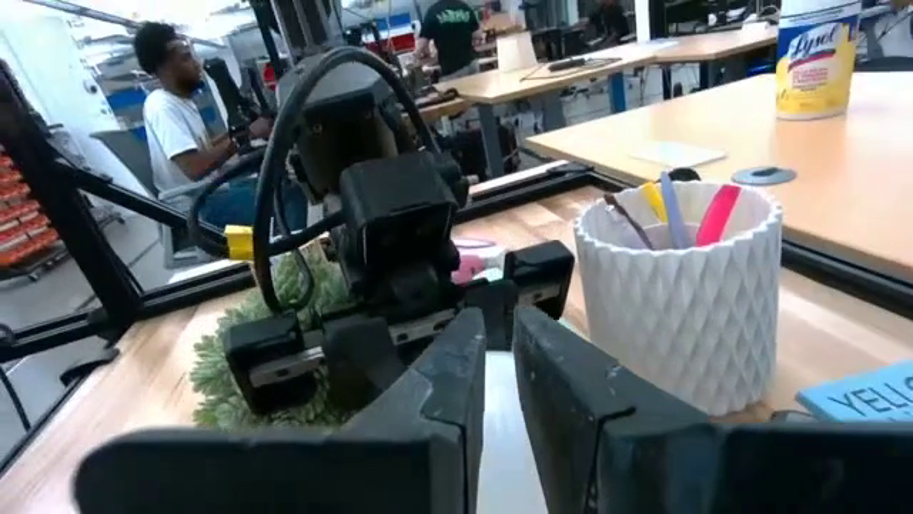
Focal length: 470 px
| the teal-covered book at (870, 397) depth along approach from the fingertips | 10 centimetres. |
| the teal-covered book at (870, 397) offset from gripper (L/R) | 20 centimetres right. |
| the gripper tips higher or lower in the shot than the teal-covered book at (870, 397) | Higher. |
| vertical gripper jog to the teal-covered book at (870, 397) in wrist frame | 10 centimetres down. |
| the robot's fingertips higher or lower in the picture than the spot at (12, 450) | Higher. |
